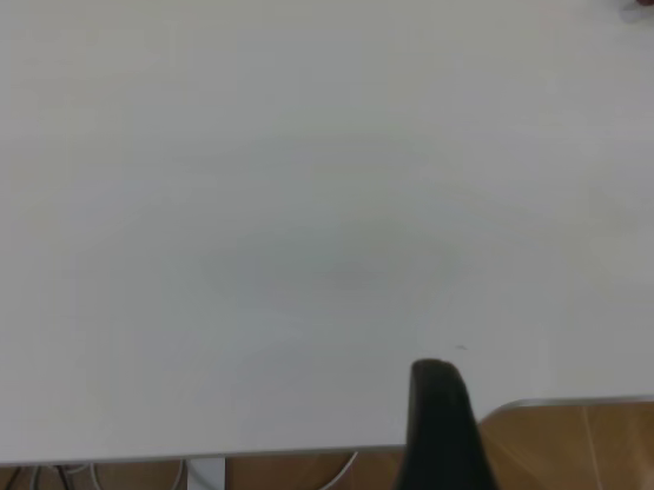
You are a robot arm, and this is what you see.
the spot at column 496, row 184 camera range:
523mm
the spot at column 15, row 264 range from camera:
501mm
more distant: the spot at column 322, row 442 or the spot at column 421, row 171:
the spot at column 421, row 171
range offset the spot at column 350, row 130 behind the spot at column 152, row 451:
92mm
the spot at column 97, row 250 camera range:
504mm
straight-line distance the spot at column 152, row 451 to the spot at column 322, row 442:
106mm
